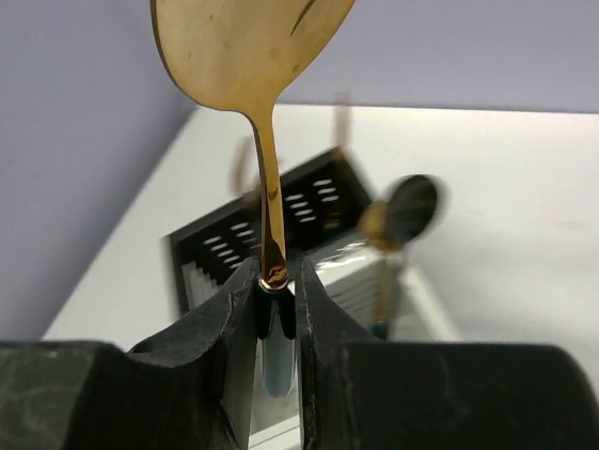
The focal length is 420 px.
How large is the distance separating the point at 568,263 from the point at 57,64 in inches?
26.29

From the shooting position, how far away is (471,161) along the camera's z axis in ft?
1.540

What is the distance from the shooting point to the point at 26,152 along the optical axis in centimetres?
56.0

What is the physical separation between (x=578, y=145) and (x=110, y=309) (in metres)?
0.583

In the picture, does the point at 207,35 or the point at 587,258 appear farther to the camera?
the point at 587,258

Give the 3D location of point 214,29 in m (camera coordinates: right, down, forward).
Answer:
(-0.023, -0.052, 0.111)

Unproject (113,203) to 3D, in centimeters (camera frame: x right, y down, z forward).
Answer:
(-30.7, -3.5, 68.6)

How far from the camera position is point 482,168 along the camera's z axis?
0.460 m

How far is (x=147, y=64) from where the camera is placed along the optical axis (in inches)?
27.66

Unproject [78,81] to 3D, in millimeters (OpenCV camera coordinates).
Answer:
(-326, -211, 606)

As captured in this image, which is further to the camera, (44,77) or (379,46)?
(44,77)

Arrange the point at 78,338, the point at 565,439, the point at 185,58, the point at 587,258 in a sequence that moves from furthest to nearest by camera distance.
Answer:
the point at 78,338, the point at 587,258, the point at 185,58, the point at 565,439

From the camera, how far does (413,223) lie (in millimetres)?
262

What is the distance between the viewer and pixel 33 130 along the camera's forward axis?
1.849 feet

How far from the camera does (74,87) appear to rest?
0.602 m

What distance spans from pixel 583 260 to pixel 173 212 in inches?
19.57

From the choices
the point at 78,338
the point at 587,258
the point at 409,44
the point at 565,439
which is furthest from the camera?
the point at 78,338

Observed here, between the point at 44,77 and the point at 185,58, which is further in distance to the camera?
the point at 44,77

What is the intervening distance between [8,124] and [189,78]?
1.839 ft

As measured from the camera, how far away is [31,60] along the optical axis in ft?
1.794

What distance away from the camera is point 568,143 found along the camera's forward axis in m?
0.438

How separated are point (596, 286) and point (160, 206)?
0.538m

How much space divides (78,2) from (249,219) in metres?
0.465
